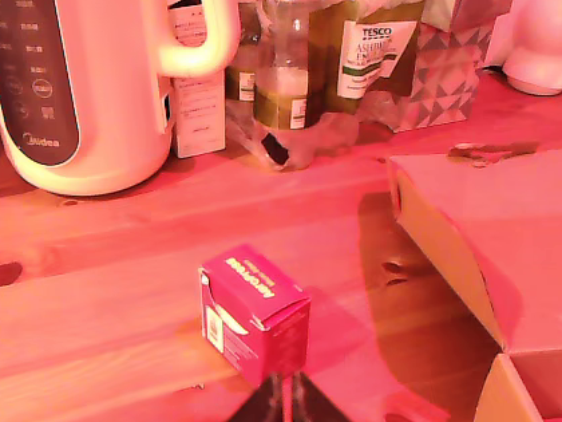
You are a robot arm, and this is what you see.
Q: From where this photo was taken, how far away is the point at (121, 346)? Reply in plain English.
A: I'd say 41.1 centimeters.
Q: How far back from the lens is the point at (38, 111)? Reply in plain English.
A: 48.1 centimeters, roughly.
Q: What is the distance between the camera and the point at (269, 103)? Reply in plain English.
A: 56.9 centimeters from the camera.
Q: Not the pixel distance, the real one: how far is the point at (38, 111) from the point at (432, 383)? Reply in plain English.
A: ~36.0 centimeters
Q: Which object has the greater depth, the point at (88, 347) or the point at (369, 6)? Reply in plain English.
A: The point at (369, 6) is further away.
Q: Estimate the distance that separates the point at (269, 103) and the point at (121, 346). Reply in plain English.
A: Somewhere around 26.9 centimeters.
